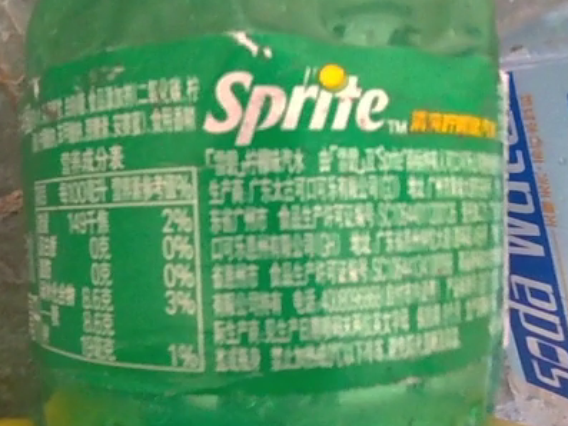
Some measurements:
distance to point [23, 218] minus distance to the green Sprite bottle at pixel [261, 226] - 2.9 centimeters
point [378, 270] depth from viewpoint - 6.4 centimeters
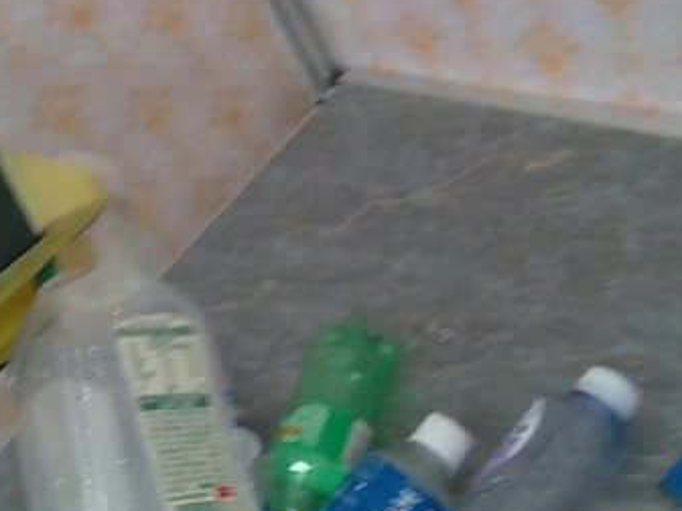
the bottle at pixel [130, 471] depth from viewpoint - 23.5 centimeters
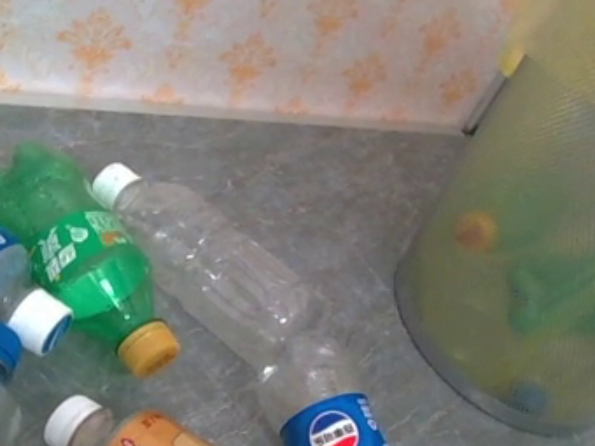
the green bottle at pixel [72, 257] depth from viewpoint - 38.2 centimeters
